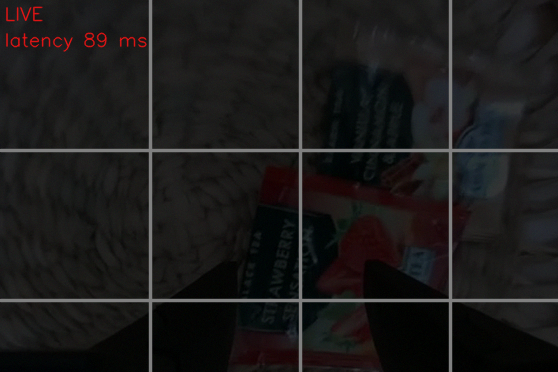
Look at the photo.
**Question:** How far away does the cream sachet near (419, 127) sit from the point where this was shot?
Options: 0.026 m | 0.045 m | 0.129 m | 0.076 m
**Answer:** 0.129 m

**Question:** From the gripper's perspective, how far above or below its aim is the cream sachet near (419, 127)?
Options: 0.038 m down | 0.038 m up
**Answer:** 0.038 m up

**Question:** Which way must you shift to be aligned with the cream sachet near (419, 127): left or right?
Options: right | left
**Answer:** right

